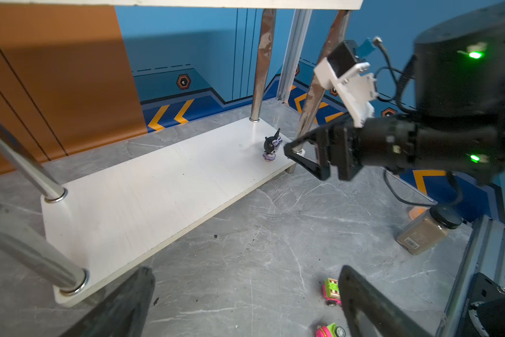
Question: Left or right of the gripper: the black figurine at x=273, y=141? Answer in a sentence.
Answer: The lateral correction needed for the black figurine at x=273, y=141 is to the right.

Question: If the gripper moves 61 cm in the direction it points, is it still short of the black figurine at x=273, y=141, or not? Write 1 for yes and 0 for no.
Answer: 0

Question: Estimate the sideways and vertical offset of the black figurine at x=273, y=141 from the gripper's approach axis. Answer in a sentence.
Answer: In the gripper's frame, pointing the fingers straight at the black figurine at x=273, y=141 calls for a shift of 6.5 cm right and 4.8 cm down.

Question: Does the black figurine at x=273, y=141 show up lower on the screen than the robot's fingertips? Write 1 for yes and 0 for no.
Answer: 0.

